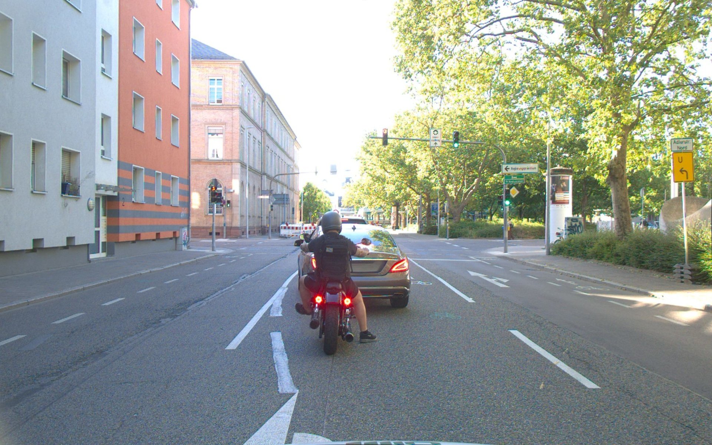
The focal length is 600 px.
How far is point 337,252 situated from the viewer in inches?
277

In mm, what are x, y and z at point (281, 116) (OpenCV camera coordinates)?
(-9619, -11724, 71960)

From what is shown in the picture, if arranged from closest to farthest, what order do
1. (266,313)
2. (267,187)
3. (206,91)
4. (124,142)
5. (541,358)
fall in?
(541,358)
(266,313)
(124,142)
(206,91)
(267,187)

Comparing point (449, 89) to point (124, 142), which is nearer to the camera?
point (124, 142)

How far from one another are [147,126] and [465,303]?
59.1 feet

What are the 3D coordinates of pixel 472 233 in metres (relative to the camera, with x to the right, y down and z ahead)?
(9.88, 1.24, 53.52)

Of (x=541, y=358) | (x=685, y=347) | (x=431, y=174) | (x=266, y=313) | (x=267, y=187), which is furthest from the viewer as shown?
(x=267, y=187)

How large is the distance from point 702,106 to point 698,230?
485 centimetres

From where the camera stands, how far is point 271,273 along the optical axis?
17.7 metres

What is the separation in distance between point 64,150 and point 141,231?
6.63m

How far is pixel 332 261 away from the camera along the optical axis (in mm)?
7077

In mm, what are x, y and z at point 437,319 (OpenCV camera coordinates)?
(1176, 1505, 9360)

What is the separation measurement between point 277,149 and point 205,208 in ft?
79.5

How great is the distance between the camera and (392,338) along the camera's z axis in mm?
7923

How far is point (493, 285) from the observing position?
1469 cm

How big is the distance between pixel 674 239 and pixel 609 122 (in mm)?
7576

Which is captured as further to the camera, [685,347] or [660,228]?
[660,228]

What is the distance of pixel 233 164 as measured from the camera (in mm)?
48144

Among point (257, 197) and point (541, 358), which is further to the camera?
point (257, 197)

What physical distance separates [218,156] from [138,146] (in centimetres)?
3079

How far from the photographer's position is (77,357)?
22.9 feet

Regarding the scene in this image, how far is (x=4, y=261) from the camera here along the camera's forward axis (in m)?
14.9

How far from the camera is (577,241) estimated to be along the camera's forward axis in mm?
23916
